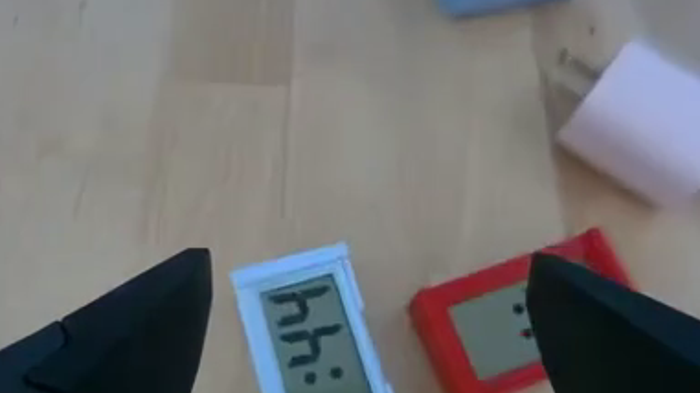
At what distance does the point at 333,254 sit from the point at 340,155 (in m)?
0.039

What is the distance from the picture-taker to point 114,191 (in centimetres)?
19.8

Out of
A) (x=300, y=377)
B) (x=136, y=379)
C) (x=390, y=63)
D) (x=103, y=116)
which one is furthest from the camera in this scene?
(x=390, y=63)

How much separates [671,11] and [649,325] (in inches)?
8.93

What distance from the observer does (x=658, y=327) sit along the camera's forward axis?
0.078 metres

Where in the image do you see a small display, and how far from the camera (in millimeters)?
(322, 370), 179 millimeters

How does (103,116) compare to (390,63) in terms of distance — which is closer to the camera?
(103,116)

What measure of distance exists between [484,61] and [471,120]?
2.9 cm

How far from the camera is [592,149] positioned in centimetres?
21.4

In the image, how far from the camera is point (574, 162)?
222mm

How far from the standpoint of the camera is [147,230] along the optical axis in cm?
19.4

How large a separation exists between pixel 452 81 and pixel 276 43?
0.070 m

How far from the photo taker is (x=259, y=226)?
0.651 ft

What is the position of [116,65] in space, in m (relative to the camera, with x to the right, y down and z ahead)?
(-0.089, -0.050, 0.220)

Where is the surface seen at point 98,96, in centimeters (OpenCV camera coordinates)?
(-9.3, -3.7, 21.3)

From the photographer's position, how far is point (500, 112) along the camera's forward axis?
22.8 cm

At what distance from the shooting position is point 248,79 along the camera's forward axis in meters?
0.223

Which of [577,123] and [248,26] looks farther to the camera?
[248,26]
